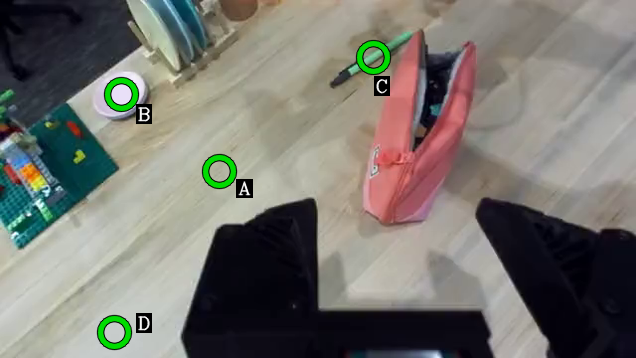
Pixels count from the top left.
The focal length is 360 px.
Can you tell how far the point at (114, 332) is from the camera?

Roughly 423 mm.

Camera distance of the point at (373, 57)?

Roughly 513 mm.

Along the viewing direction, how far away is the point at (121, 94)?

Roughly 541 mm.

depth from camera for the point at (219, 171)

Roughly 485 mm.

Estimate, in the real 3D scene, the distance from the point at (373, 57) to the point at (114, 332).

Roughly 483 mm.

